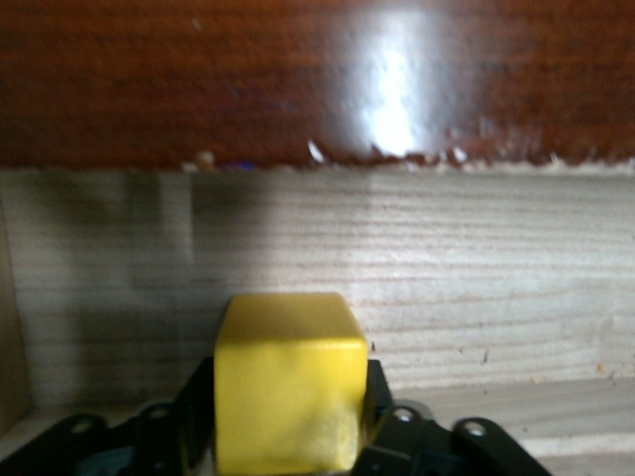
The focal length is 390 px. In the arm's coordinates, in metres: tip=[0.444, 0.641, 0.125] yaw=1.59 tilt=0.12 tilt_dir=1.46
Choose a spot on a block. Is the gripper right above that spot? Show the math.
Block: pixel (288, 381)
Where the gripper would land: (294, 379)
Error right in the image ≈ -0.004 m
Error up in the image ≈ 0.020 m
Image right, in the arm's axes = (cos(yaw), sin(yaw)) = (cos(1.59), sin(1.59)) = (-0.019, 1.000)
Image up, in the arm's axes = (-sin(yaw), cos(yaw)) = (-1.000, -0.019)
Move = error right * image right + error up * image up = -0.004 * (-0.019, 1.000) + 0.020 * (-1.000, -0.019) = (-0.020, -0.004) m
New position = tip + move = (0.444, 0.641) + (-0.020, -0.004) = (0.424, 0.637) m
Length of the move = sqrt((-0.020)^2 + (-0.004)^2) = 0.02040 m
Lined up (within 0.02 m)? 0.02040 >= 0.02, so no
